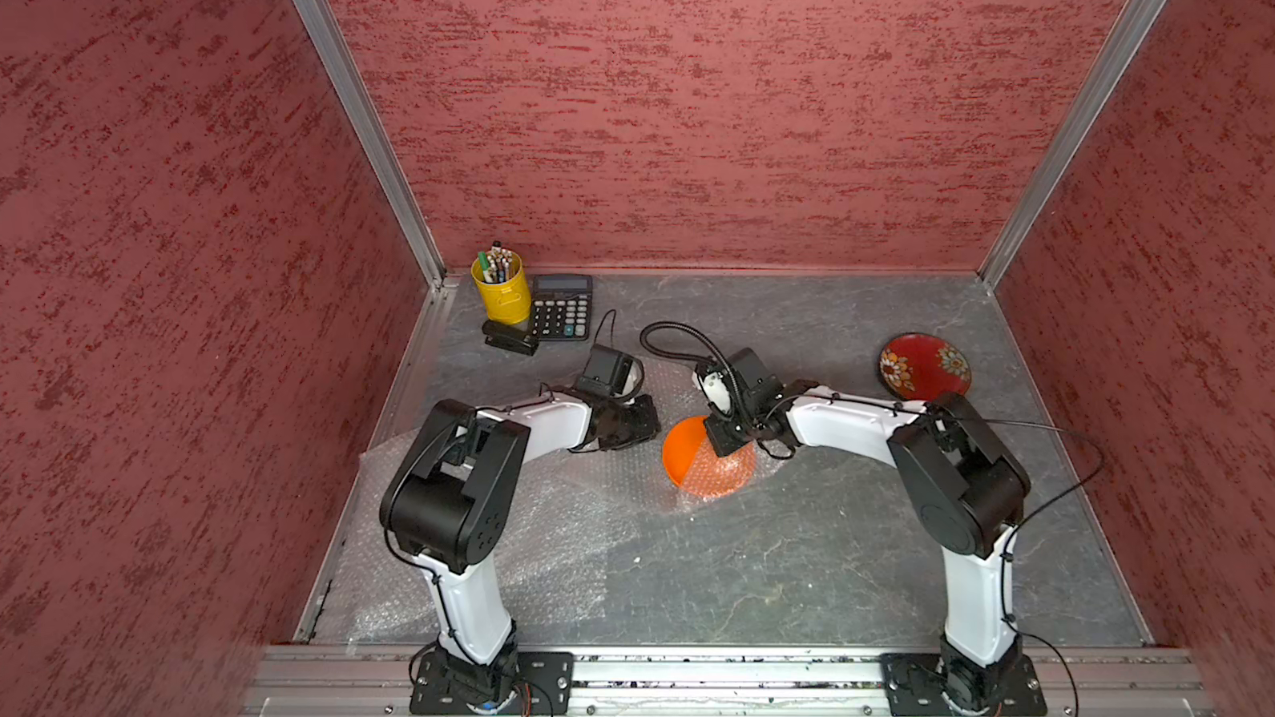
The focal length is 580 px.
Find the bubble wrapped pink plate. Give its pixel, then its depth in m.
(586, 520), 0.889 m
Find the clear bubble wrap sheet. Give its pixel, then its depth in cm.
(555, 578), 83.8 cm
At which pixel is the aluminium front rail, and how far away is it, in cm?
(1170, 683), 77.6 cm
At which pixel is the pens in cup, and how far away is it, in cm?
(496, 263), 100.9 cm
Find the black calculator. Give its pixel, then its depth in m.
(560, 307), 1.147 m
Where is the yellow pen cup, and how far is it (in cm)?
(506, 303), 108.3 cm
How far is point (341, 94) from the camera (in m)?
0.932
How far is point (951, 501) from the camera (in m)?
0.519
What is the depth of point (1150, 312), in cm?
84.7
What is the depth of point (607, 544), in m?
0.865
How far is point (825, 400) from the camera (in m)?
0.686
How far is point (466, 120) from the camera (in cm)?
99.9
